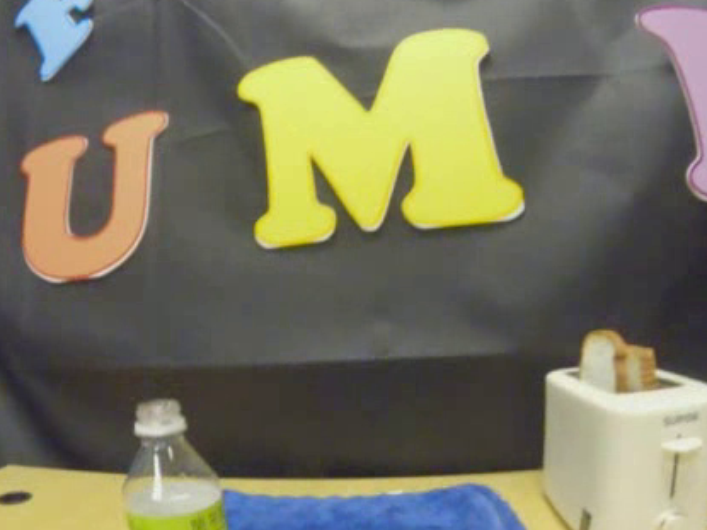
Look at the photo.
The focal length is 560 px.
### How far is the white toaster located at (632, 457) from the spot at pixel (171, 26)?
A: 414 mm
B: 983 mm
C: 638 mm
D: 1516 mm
B

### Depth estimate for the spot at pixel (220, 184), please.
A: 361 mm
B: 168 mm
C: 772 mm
C

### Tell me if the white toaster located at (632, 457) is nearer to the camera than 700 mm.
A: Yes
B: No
A

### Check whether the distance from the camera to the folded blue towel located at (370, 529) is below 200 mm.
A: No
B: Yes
A

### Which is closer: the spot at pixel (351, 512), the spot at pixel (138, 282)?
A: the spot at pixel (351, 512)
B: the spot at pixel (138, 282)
A

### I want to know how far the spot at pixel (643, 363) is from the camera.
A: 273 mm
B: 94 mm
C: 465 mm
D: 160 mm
C

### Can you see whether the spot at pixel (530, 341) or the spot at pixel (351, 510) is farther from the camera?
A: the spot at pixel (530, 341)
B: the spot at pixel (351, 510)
A

